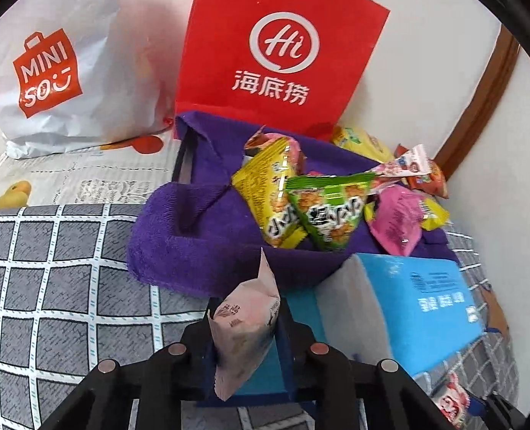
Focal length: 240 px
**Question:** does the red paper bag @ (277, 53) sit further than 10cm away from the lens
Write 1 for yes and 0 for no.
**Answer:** 1

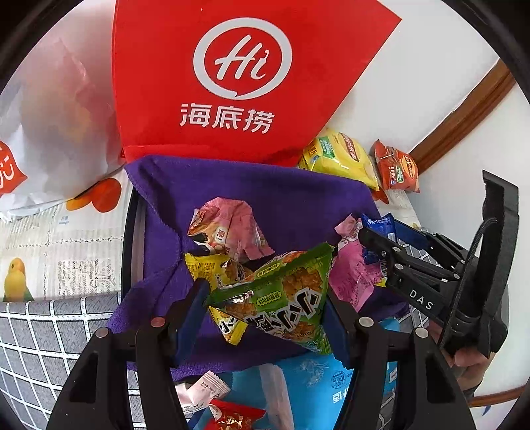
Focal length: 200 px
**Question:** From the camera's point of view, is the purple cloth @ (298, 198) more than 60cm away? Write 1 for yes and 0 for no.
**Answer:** 0

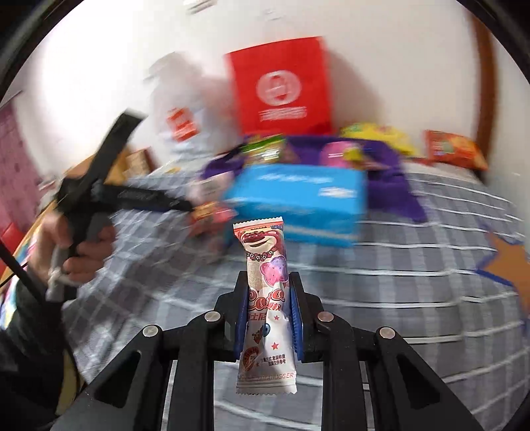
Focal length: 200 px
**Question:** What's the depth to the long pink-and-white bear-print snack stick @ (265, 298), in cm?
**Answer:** 9.7

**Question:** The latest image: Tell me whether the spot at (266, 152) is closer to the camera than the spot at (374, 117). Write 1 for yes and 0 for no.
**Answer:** 1

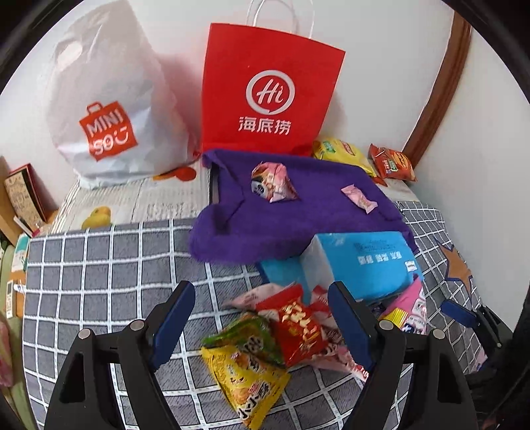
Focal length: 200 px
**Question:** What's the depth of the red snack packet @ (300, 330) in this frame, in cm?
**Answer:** 15.0

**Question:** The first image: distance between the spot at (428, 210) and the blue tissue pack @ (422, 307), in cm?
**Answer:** 14.7

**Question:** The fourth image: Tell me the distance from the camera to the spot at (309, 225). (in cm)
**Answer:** 30.4

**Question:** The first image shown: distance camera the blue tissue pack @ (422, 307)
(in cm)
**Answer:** 11.8

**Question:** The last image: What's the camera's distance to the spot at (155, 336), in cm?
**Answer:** 6.4

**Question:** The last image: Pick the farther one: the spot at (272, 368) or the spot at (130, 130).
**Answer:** spot at (130, 130)

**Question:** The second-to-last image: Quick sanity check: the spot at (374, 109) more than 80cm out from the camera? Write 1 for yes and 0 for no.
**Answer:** 0

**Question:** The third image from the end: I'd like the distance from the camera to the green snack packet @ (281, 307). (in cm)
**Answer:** 9.4

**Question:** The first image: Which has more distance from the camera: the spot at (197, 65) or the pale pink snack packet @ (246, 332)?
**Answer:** spot at (197, 65)

